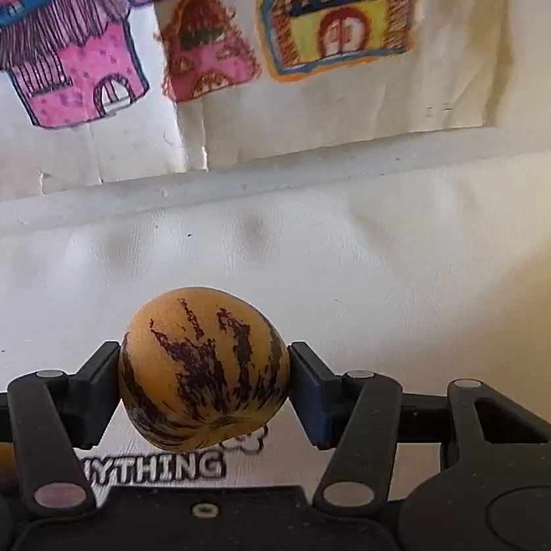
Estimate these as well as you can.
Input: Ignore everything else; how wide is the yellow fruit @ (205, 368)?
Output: about 0.044 m
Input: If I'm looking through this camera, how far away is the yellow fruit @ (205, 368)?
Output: about 0.117 m
